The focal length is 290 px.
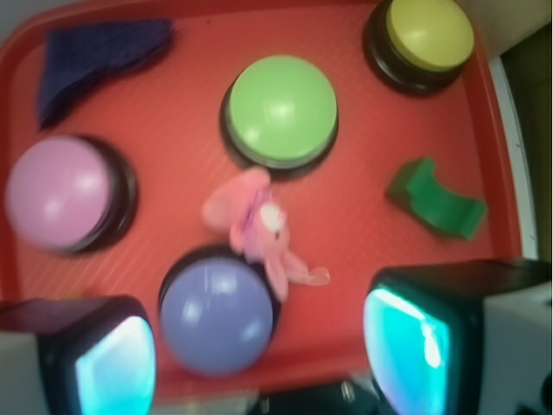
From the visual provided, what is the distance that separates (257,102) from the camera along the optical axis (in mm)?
188

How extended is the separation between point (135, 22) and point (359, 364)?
12.53 inches

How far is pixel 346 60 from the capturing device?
231mm

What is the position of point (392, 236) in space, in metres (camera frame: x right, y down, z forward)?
(0.102, 0.020, 0.222)

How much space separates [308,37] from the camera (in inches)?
9.08

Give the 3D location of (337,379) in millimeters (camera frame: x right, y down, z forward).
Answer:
(55, 123, 203)

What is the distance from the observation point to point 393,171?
0.740 ft

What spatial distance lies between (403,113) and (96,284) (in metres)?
0.278

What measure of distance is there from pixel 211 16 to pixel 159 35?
0.046 meters

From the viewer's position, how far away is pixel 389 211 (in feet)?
0.732

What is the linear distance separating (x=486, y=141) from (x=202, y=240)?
0.813 feet

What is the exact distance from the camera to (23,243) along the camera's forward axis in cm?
20.8

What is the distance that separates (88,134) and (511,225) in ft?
1.138

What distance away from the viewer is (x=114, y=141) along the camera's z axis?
217mm

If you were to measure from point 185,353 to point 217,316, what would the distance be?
0.105ft

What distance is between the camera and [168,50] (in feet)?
0.737

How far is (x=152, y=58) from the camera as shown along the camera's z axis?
8.79 inches

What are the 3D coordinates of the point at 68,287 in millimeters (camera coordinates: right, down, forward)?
(-147, 57, 207)
